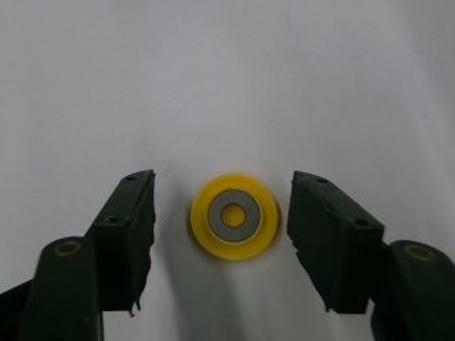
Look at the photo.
### Quick check: width of the yellow disc at (228,250)? Answer in m. Leave out the unit.
0.030

